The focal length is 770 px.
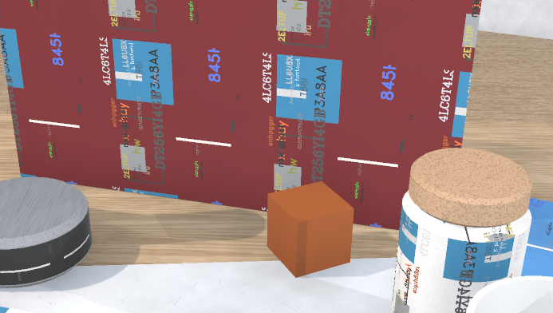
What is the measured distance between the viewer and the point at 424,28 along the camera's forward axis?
0.466 m

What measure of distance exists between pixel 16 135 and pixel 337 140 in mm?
244

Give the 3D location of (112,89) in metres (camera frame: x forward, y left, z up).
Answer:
(0.537, 0.115, 0.047)

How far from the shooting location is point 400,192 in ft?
1.695

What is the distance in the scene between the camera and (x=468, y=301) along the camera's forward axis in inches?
14.29

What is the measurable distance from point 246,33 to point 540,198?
255 millimetres

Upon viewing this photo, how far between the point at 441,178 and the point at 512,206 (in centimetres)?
3.4

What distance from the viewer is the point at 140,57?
52.0cm

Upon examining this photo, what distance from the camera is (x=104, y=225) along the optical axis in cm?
52.9

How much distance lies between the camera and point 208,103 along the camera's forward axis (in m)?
0.523

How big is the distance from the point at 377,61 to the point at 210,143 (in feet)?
0.434

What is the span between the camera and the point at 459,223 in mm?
349

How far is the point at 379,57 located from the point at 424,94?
37 millimetres

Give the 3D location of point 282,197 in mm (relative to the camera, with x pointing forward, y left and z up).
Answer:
(484, -4, -26)

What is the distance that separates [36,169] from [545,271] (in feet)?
1.214

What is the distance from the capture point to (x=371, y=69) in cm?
48.5

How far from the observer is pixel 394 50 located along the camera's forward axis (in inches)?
18.74

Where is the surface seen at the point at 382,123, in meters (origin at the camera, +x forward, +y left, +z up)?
(0.499, -0.069, 0.021)
